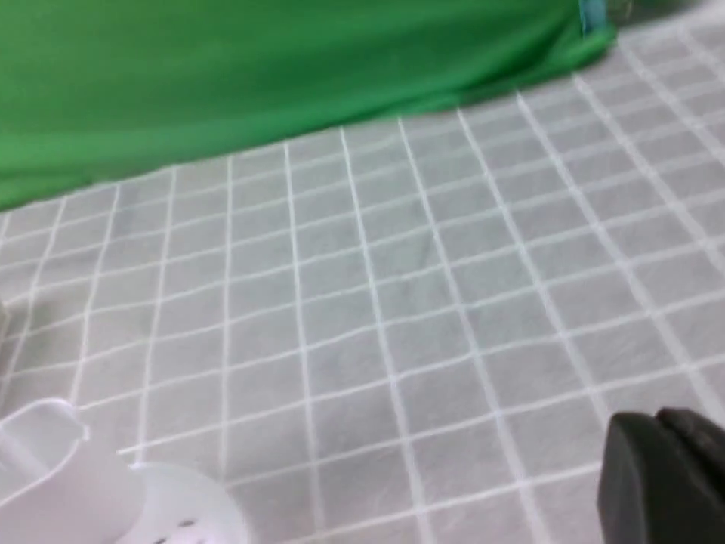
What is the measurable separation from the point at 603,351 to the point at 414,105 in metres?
0.288

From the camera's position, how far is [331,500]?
327 millimetres

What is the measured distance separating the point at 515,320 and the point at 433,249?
82 mm

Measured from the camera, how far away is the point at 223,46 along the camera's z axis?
53.9 cm

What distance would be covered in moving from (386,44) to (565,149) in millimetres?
168

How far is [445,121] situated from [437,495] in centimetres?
32.0

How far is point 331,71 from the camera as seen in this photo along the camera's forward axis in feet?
1.822

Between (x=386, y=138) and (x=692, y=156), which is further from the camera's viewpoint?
(x=386, y=138)

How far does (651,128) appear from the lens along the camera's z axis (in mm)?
475

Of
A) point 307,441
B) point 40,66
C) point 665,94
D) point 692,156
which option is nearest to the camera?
point 307,441

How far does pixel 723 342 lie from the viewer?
0.335 metres

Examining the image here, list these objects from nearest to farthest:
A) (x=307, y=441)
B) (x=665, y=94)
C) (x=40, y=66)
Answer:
(x=307, y=441) < (x=665, y=94) < (x=40, y=66)

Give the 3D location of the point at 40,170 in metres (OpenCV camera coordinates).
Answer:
(-0.261, -0.083, 0.579)

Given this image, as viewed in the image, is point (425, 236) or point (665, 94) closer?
point (425, 236)

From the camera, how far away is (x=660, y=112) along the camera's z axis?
48.6 cm

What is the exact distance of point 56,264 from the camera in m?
0.520

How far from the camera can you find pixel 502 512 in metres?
0.301

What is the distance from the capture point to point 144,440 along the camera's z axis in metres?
0.382

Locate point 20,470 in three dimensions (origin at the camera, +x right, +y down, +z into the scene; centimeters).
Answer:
(-14.4, 8.4, 29.9)

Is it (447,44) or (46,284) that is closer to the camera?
(46,284)

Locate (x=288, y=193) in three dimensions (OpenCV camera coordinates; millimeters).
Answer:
(-55, -59, 521)

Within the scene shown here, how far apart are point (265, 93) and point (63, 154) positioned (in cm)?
17.2

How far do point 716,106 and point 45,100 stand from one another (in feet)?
1.657
